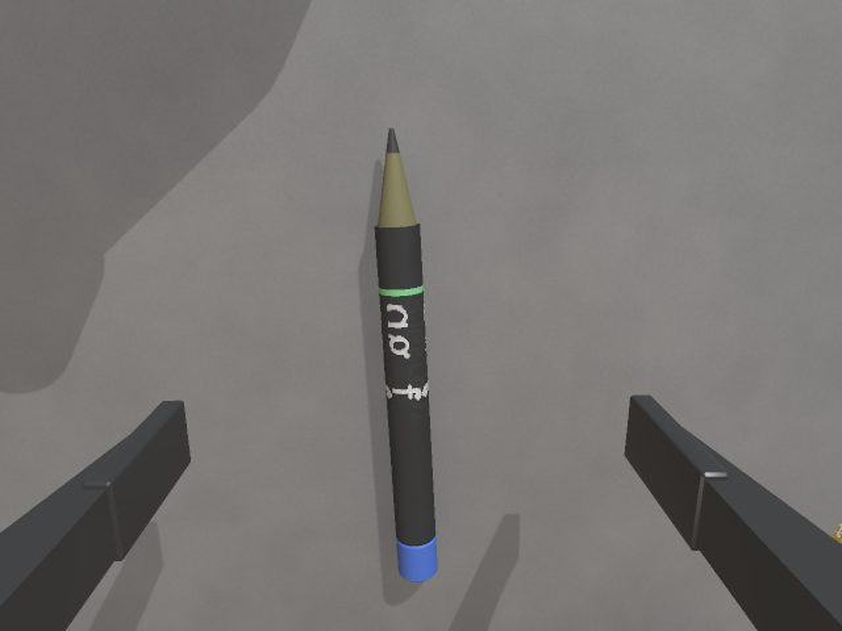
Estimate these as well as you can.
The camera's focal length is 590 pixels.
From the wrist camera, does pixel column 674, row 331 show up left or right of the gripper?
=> right
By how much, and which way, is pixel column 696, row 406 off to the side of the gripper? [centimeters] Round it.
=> right: 9 cm
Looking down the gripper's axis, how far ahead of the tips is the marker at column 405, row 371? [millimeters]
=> roughly 25 mm
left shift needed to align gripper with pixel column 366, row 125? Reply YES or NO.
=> YES
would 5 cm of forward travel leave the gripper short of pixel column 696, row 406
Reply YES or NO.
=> NO
